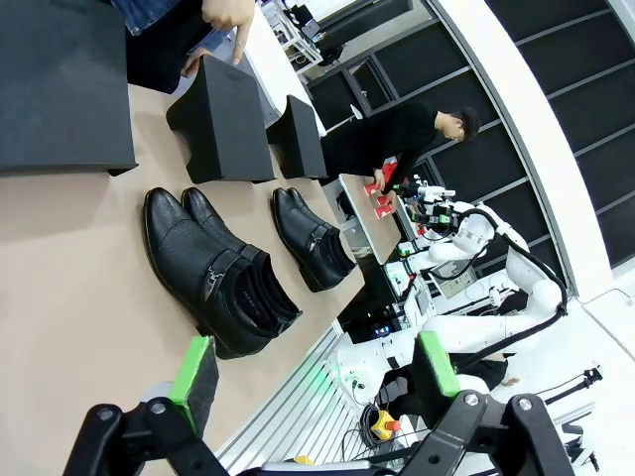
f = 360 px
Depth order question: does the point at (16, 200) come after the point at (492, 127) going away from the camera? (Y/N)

N

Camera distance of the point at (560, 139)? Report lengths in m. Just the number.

3.52

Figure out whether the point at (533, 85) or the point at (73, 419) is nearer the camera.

point at (73, 419)

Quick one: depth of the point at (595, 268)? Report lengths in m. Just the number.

3.66

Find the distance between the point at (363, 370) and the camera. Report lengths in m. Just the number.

1.06

